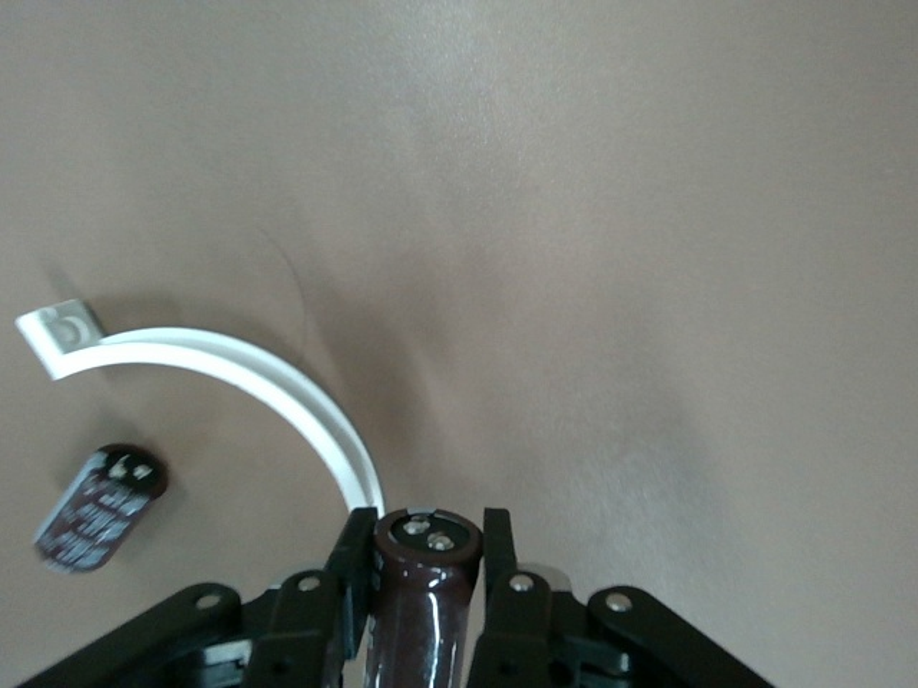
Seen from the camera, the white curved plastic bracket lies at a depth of 20.3 cm.
